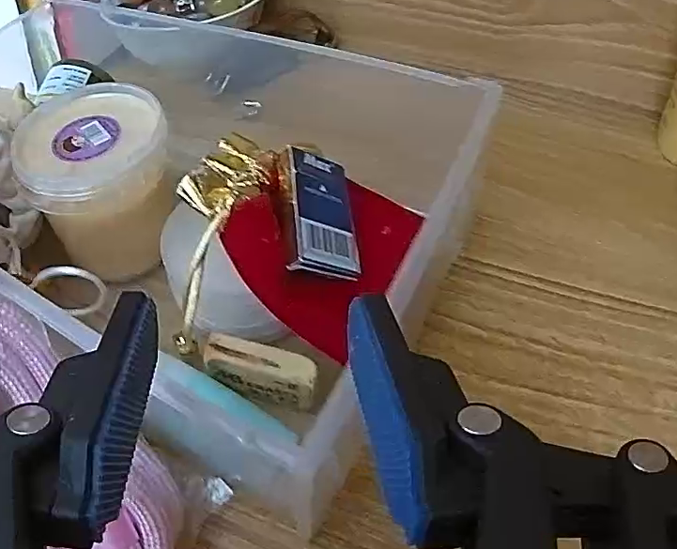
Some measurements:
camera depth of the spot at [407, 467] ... 8 cm
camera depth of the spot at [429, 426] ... 9 cm
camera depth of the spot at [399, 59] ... 37 cm
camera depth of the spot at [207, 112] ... 29 cm
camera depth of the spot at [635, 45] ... 31 cm
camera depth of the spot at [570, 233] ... 27 cm
